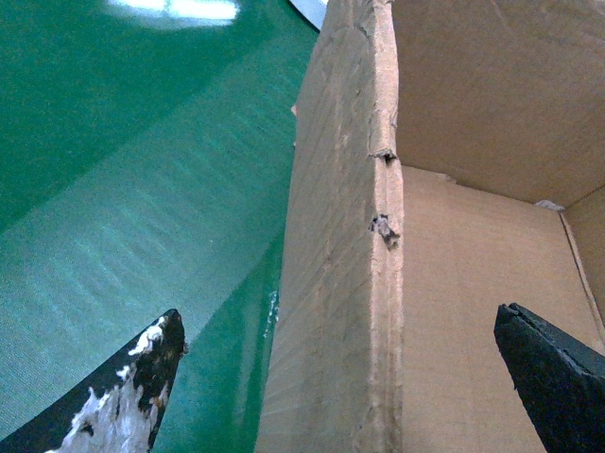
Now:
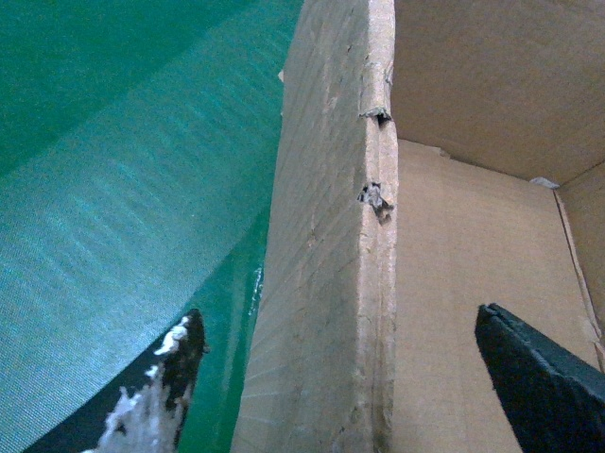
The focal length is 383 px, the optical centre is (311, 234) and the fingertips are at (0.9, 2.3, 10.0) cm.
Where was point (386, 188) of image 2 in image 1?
[393, 219]
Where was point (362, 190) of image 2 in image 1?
[372, 220]
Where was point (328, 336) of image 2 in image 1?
[345, 349]
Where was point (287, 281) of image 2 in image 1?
[305, 302]
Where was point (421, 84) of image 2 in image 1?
[425, 116]
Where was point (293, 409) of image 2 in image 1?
[315, 417]
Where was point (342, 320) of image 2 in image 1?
[357, 334]
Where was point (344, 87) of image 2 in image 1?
[354, 127]
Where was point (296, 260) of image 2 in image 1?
[313, 283]
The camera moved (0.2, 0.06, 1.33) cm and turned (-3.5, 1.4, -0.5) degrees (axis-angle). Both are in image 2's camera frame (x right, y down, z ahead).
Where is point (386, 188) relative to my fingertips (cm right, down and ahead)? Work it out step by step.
Match in image 1: (393, 219)
Lens distortion: small
Corrected for the turn = (393, 219) rotated by (3.5, -1.4, 0.5) degrees = (384, 196)
Disparity in y = 196 − 188 = 8 px, too small to triangulate
Depth ≈ 8.6 cm
Right of the camera = (x − centre x) × depth ÷ focal length = (386 − 311) × 8.6 ÷ 383 = 1.7 cm
Down from the camera = (y − centre y) × depth ÷ focal length = (188 − 234) × 8.6 ÷ 383 = -1.0 cm
Offset = (right, down, depth) − fingertips = (1.7, -1.0, 8.6) − (0.9, 2.3, 10.0) = (0.8, -3.3, -1.4) cm
Between the fingers? no
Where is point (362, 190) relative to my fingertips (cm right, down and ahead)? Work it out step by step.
Match in image 1: (372, 220)
Lens distortion: small
Corrected for the turn = (372, 220) rotated by (3.5, -1.4, 0.5) degrees = (363, 197)
Disparity in y = 197 − 190 = 7 px, too small to triangulate
Depth ≈ 8.6 cm
Right of the camera = (x − centre x) × depth ÷ focal length = (362 − 311) × 8.6 ÷ 383 = 1.1 cm
Down from the camera = (y − centre y) × depth ÷ focal length = (190 − 234) × 8.6 ÷ 383 = -1.0 cm
Offset = (right, down, depth) − fingertips = (1.1, -1.0, 8.6) − (0.9, 2.3, 10.0) = (0.2, -3.3, -1.4) cm
Between the fingers? no
